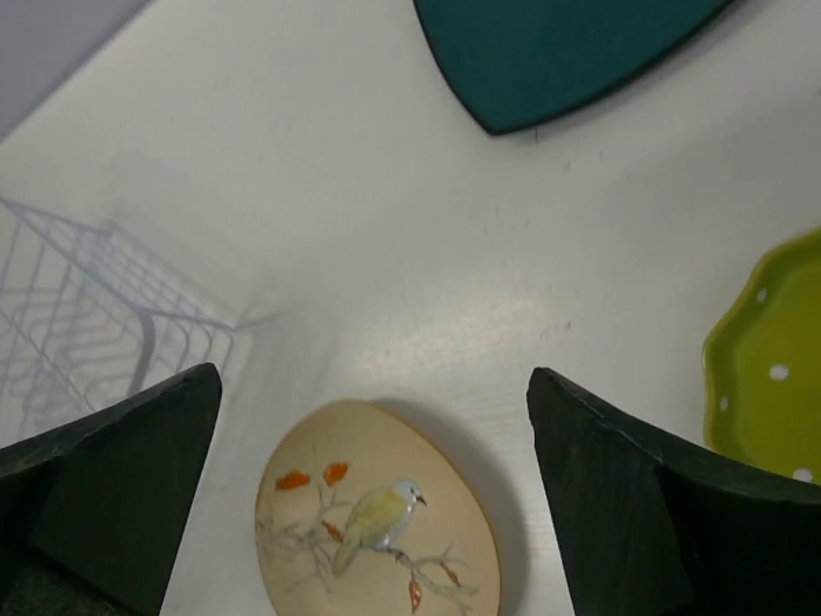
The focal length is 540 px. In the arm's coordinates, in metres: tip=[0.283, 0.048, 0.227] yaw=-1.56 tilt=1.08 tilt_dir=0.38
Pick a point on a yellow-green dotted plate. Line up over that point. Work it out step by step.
Yellow-green dotted plate: pixel (763, 347)
Where the gripper would land: (581, 368)
Offset right in the picture ≈ 0.092 m
Offset up in the picture ≈ 0.011 m
Picture right, in the arm's axes = (cos(yaw), sin(yaw)) = (cos(-1.56), sin(-1.56)) = (0.011, -1.000)
Picture up, in the arm's axes = (-sin(yaw), cos(yaw)) = (1.000, 0.011)
Move = offset right × picture right + offset up × picture up = 0.092 × (0.011, -1.000) + 0.011 × (1.000, 0.011) = (0.012, -0.092) m
Goal = tip + move = (0.283, 0.048) + (0.012, -0.092) = (0.295, -0.044) m
Length of the move = √(0.012² + (-0.092)²) = 0.093 m
Lined up before moving (within 0.02 m)? 0.093 ≥ 0.02, so no
